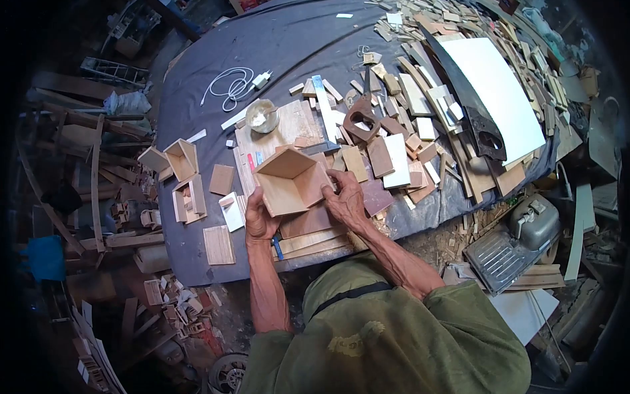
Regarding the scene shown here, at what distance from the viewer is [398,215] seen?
0.506m

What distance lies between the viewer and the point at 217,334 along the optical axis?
1.593 m

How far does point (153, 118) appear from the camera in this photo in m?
2.111

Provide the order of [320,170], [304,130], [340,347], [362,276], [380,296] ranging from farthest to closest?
[304,130]
[320,170]
[362,276]
[380,296]
[340,347]

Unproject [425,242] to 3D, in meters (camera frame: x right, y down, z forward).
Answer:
(0.711, 0.296, 1.169)

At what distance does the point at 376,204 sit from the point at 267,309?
34.4 centimetres

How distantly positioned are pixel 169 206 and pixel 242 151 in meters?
0.420

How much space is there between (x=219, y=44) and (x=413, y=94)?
0.898 m

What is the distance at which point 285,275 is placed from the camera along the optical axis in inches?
53.95

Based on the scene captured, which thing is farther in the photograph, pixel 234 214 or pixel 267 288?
pixel 234 214

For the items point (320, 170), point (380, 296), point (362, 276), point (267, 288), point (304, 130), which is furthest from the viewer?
point (304, 130)

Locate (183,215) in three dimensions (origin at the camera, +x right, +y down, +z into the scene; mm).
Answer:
(-478, 69, 629)

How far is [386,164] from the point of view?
0.463 metres

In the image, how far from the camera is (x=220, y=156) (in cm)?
63.2

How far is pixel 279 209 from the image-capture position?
36.9cm

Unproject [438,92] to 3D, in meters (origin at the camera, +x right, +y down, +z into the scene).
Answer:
(0.335, -0.286, 0.432)

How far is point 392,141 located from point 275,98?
15.57 inches

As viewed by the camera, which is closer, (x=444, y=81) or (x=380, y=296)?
(x=380, y=296)

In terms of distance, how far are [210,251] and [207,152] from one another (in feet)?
1.130

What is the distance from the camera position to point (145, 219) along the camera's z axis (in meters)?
1.558

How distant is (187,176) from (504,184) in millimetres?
1050

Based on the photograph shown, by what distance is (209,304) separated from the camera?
1550 millimetres
